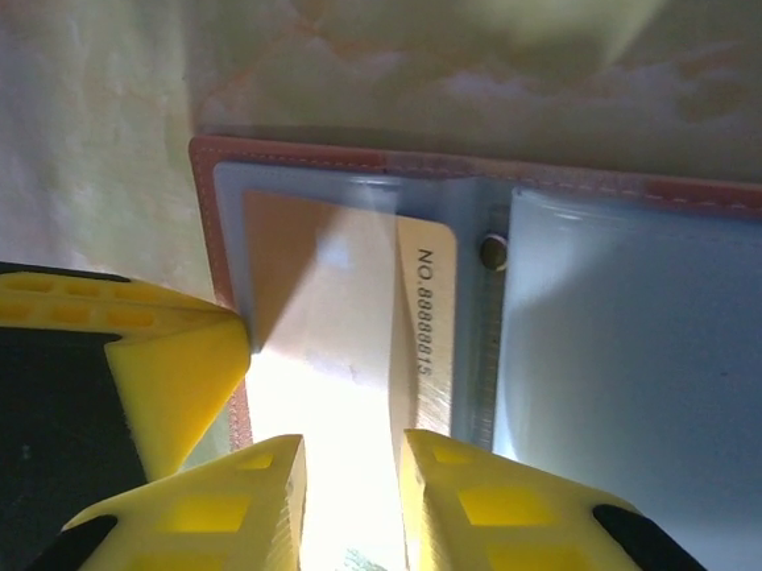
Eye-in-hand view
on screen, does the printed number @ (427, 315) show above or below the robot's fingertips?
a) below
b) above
b) above
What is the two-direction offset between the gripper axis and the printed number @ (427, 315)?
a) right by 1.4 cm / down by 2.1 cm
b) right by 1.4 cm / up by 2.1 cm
b) right by 1.4 cm / up by 2.1 cm
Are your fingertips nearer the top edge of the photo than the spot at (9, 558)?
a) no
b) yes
b) yes
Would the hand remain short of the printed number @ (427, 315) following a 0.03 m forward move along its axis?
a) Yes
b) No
b) No
